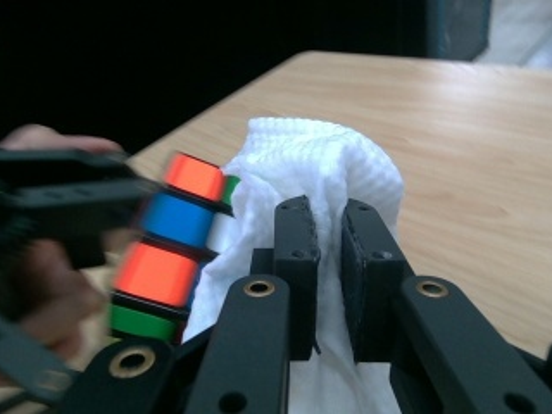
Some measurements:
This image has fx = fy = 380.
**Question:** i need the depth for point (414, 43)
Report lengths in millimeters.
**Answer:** about 1341 mm

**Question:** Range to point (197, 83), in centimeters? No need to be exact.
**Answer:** about 121 cm

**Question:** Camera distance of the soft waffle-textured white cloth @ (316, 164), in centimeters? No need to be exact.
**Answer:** about 12 cm

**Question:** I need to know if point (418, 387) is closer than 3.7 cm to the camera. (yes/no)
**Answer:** no

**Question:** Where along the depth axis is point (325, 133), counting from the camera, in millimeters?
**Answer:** about 144 mm

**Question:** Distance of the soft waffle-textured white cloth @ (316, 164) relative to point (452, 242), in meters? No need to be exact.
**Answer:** about 0.19 m

